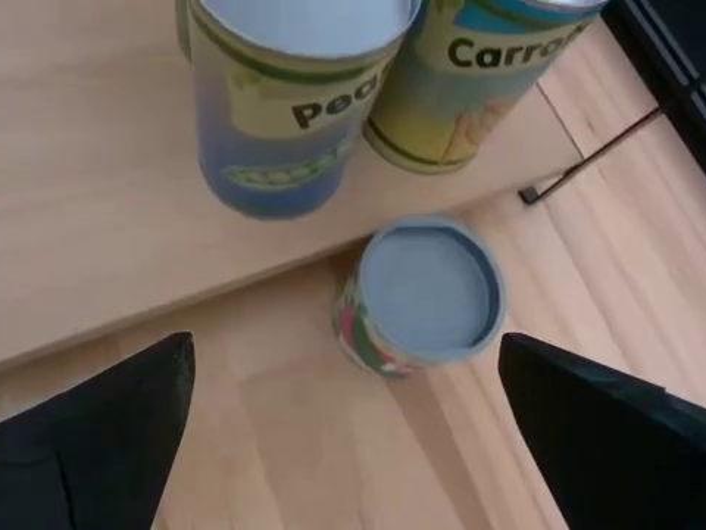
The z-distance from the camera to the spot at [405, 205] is 22.7 centimeters.
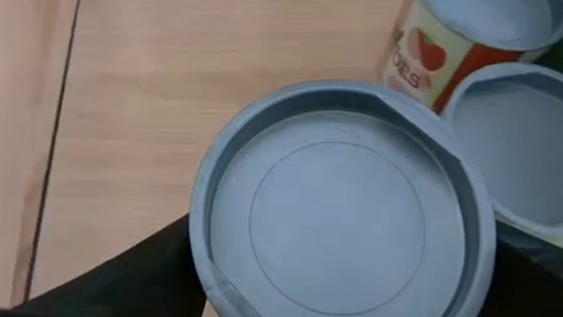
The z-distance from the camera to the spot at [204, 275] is 8.0 centimeters.
